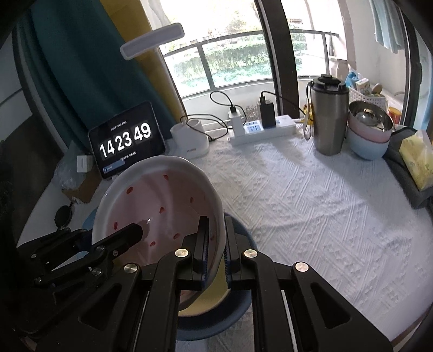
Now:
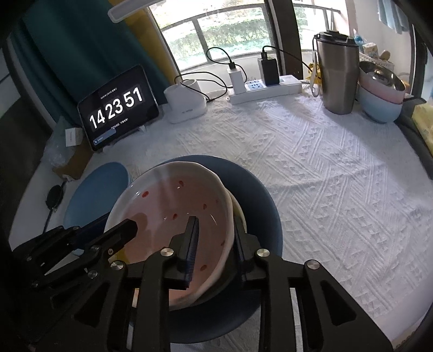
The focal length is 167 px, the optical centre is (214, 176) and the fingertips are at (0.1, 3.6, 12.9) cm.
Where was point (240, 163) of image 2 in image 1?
[236, 205]
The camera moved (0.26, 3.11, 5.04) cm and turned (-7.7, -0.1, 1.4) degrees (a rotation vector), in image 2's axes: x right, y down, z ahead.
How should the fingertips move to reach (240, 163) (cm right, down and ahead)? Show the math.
Match in image 1: (236, 205)
Lens distortion: small
Without the rotation = (236, 205) rotated by (7.7, 0.1, -1.4) degrees = (236, 182)
Parallax in y = 182 − 163 = 19 px
Pixels from centre = 182 − 176 = 6 px
Depth = (focal length × move down − pixels from centre × move ahead) ÷ parallax = (167 × 3.11 − 6 × 5.04) ÷ 19 = (519.37 − 30.24) ÷ 19 = 489.13 ÷ 19 = 25.7 cm
Right of the camera = (x − centre x) × depth ÷ focal length = (240 − 214) × 25.7 ÷ 167 = 4.0 cm
Down from the camera = (y − centre y) × depth ÷ focal length = (163 − 176) × 25.7 ÷ 167 = -2.0 cm
From the fingertips = (right, down, depth) − fingertips = (4.0, -2.0, 25.7) − (0.1, 3.6, 12.9) = (3.9, -5.6, 12.8) cm
Between the fingers? no
